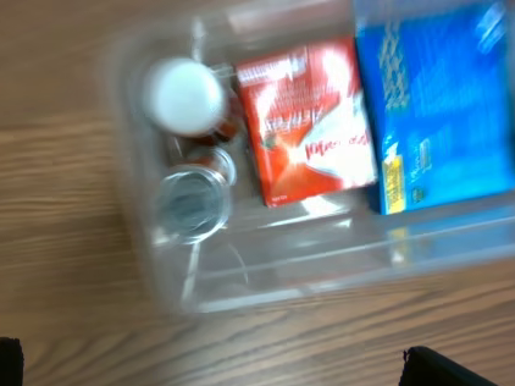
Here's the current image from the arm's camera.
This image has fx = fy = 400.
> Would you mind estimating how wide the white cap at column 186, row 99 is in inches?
1.3
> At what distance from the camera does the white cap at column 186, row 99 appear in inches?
6.1
